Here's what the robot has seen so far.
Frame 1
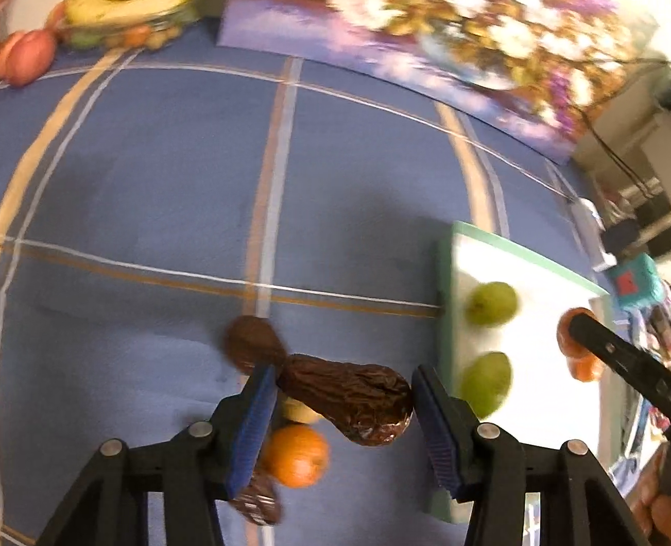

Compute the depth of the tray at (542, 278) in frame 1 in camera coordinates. 295 mm
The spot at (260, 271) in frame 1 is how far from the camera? 201 mm
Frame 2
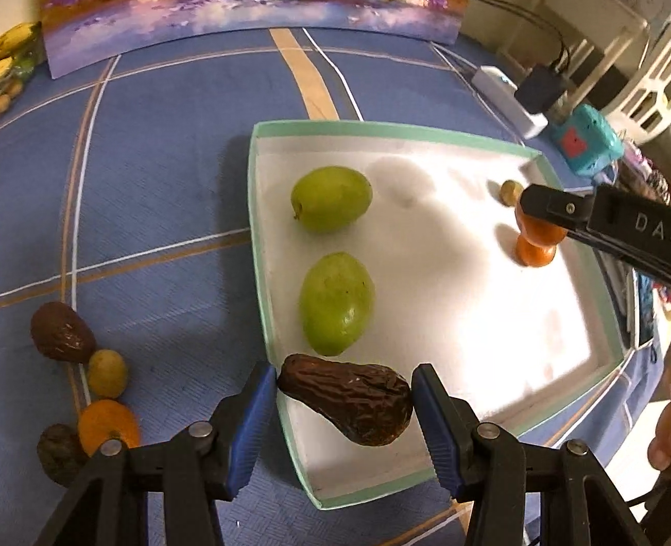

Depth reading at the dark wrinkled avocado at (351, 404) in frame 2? 101 mm
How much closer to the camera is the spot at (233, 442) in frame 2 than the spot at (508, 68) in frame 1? 249 mm
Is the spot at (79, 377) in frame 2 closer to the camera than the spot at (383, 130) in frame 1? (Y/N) Y
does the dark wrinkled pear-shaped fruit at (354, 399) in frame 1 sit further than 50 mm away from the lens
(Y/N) Y
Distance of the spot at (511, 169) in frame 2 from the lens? 279 mm
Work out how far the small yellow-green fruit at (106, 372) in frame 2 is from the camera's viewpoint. 124 mm
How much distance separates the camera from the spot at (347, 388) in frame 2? 104 mm
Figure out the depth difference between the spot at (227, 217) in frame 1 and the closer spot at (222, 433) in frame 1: 135 mm
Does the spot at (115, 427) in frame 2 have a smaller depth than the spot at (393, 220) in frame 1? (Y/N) Y
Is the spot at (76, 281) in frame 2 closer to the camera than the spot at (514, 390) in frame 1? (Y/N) Y
